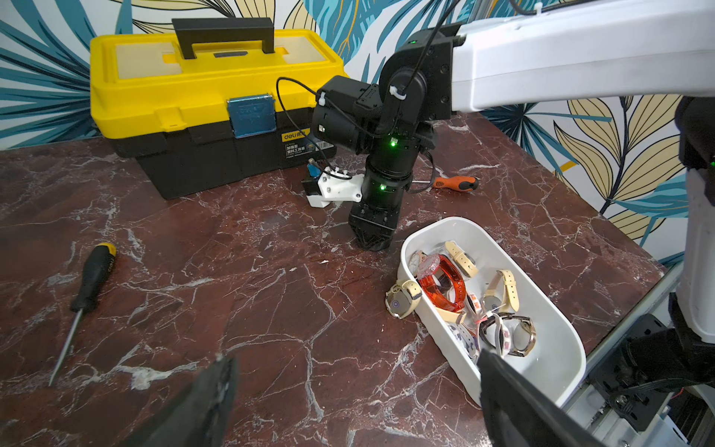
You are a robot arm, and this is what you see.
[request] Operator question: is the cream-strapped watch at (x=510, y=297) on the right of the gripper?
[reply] Yes
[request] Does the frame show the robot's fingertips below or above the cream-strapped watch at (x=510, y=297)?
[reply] Below
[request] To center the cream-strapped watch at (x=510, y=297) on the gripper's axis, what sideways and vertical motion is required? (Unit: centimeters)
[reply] Right 22.0 cm, down 16.2 cm
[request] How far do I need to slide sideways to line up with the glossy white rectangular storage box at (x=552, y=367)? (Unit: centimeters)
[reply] Right 26.9 cm
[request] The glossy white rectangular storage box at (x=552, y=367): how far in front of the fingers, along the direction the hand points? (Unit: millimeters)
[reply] About 159 mm
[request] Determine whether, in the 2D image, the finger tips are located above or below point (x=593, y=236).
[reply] Below
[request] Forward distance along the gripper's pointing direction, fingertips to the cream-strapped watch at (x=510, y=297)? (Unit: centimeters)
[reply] About 21.1 cm
